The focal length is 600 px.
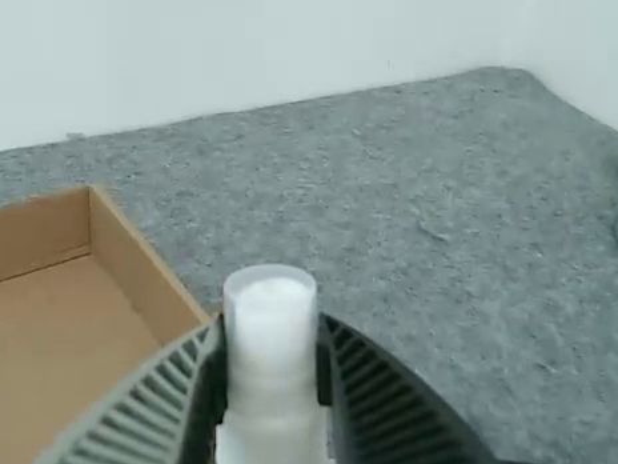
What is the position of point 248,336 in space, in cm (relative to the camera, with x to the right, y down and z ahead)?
(-1.2, 2.1, 12.2)

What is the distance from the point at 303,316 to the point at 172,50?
0.45 metres

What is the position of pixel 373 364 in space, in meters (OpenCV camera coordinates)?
(0.012, 0.024, 0.109)

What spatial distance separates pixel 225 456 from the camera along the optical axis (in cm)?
13.2

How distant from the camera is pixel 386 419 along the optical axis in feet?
0.31

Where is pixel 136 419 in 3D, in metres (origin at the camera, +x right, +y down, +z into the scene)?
(-0.027, 0.029, 0.094)

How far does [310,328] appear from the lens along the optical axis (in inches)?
4.88

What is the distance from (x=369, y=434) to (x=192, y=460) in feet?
0.09

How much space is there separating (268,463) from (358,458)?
48mm

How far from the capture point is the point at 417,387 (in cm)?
10.0

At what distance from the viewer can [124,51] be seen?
1.631 ft

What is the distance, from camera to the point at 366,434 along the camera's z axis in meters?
0.09

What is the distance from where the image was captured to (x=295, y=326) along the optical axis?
122 mm

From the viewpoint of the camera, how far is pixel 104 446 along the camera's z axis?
0.290 ft

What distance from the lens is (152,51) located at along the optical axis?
1.665 ft
